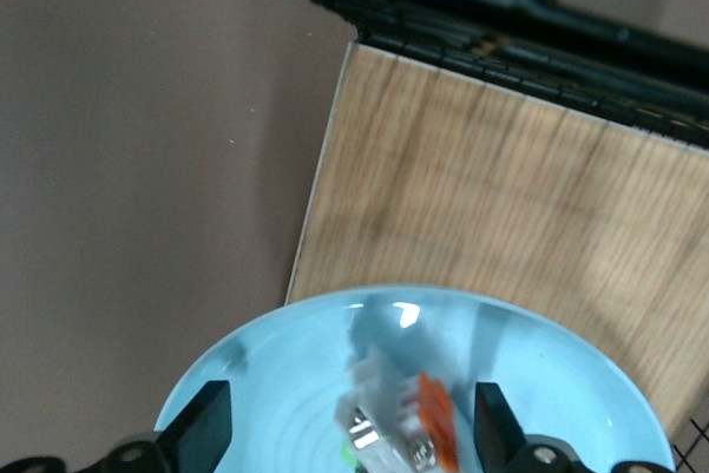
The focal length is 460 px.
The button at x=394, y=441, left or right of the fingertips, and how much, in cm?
1.5 cm right.
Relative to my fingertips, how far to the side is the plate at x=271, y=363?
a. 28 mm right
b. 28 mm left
b
